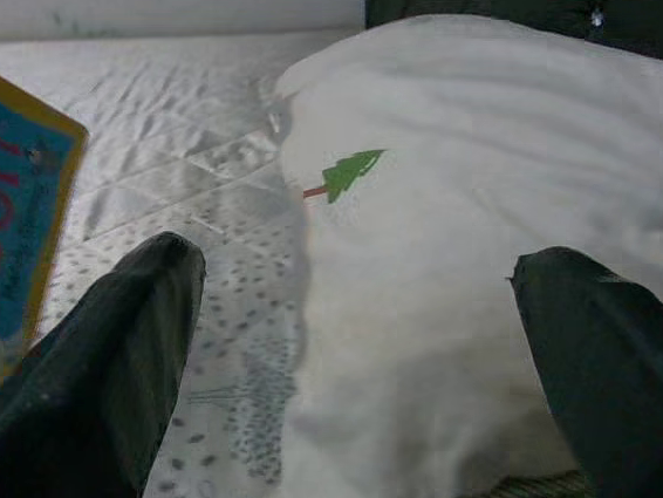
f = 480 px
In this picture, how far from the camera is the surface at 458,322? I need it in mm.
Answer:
218 mm.
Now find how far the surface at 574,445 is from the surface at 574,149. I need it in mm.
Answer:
207 mm.
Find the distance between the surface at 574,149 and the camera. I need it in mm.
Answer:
251 mm.
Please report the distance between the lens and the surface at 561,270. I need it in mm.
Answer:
87 mm.
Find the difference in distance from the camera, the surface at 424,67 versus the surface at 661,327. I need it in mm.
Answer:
294 mm.
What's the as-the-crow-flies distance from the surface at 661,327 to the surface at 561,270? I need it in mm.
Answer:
21 mm.
